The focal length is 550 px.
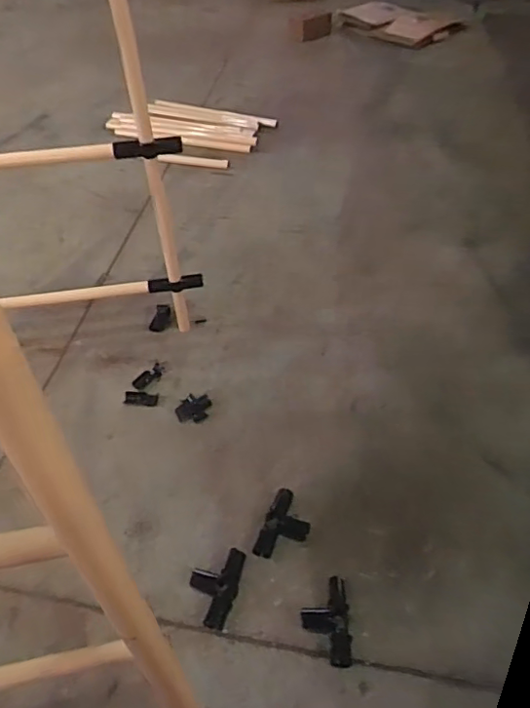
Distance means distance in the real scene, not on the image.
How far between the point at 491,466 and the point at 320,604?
0.450 meters

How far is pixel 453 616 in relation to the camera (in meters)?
0.967

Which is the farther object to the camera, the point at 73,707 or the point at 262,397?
the point at 262,397

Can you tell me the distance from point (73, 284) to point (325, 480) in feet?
3.120

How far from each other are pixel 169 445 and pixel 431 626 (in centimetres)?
62.1

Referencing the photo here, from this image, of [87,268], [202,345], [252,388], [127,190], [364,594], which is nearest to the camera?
[364,594]

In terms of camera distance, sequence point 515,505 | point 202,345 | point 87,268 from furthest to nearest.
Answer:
point 87,268 → point 202,345 → point 515,505

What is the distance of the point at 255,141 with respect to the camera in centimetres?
207.0

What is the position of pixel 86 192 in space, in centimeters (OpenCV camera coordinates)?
(-65.8, -59.3, 201.6)

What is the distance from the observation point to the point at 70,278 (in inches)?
63.96

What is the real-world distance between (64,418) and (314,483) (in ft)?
1.837

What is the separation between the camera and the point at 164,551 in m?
1.024

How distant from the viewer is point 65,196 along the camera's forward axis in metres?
1.958

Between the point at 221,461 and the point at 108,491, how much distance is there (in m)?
0.238

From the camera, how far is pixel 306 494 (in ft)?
3.837

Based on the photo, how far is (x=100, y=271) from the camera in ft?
5.284

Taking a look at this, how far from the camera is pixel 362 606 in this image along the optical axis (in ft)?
3.271

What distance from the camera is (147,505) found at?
1.076 metres

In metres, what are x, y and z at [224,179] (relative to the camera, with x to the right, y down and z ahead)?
(-0.147, -0.632, 1.990)

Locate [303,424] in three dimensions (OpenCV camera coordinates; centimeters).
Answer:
(8.4, 15.4, 119.8)

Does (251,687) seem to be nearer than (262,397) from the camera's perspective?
Yes

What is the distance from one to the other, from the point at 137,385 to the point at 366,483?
0.572m

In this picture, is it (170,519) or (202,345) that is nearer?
(170,519)
